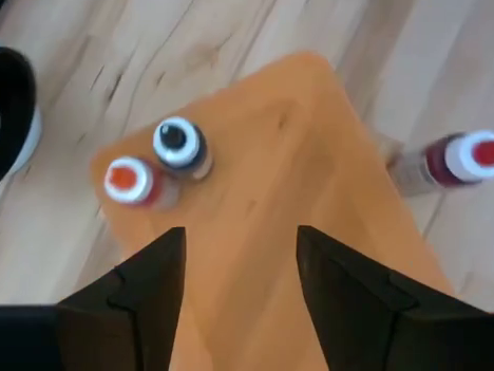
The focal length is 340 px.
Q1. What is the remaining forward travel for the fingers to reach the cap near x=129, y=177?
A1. I'd say 98 millimetres.

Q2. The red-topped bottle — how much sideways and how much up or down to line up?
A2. Roughly 138 millimetres right and 2 millimetres up.

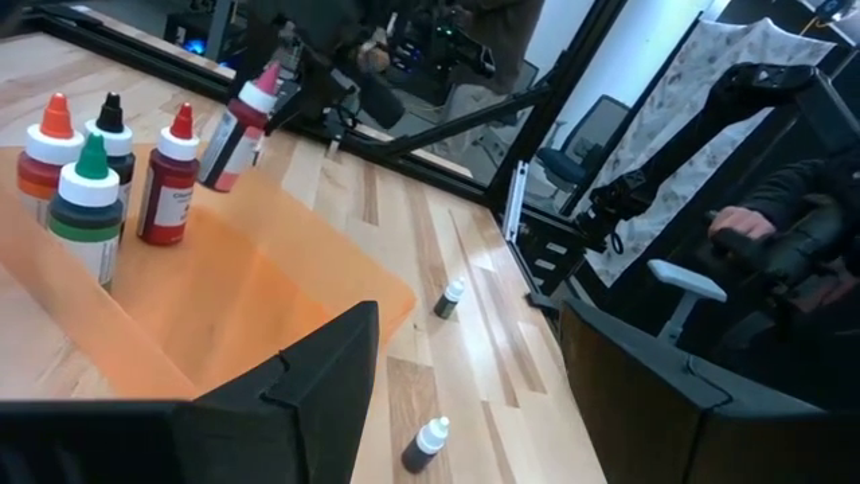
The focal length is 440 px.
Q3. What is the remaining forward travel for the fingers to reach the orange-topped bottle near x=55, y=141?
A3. I'd say 172 millimetres.

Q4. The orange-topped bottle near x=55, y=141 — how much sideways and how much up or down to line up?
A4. Roughly 242 millimetres left and 26 millimetres up.

